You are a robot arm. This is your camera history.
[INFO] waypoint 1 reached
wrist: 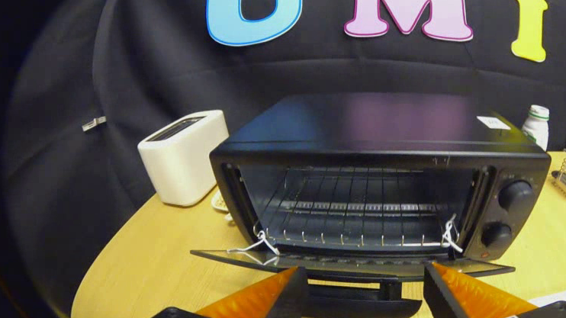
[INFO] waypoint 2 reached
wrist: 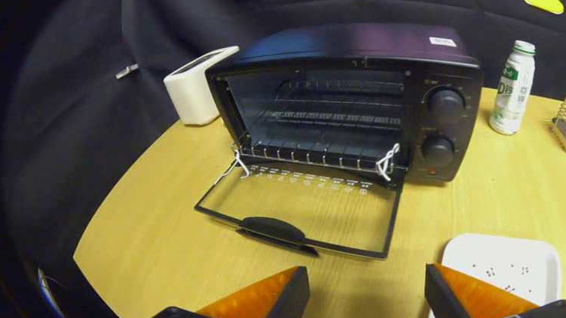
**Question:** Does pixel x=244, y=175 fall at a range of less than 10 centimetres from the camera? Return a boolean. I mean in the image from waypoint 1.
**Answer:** false

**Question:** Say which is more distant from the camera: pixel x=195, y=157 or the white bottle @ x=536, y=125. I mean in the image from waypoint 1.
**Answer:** pixel x=195, y=157

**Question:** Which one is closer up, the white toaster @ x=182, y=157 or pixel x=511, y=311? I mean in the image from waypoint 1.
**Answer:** pixel x=511, y=311

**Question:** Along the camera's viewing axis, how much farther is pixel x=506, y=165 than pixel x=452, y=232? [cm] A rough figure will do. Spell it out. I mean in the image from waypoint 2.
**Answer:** four centimetres

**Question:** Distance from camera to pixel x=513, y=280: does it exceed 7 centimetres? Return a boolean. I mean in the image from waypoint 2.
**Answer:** true

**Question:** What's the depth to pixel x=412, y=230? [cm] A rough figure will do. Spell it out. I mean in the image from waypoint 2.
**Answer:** twenty-six centimetres

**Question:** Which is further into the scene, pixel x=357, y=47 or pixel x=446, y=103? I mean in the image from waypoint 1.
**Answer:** pixel x=357, y=47

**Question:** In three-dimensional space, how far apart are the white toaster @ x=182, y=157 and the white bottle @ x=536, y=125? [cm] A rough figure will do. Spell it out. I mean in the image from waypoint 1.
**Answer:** sixty-four centimetres

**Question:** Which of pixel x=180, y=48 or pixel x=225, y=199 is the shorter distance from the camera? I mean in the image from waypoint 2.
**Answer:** pixel x=225, y=199

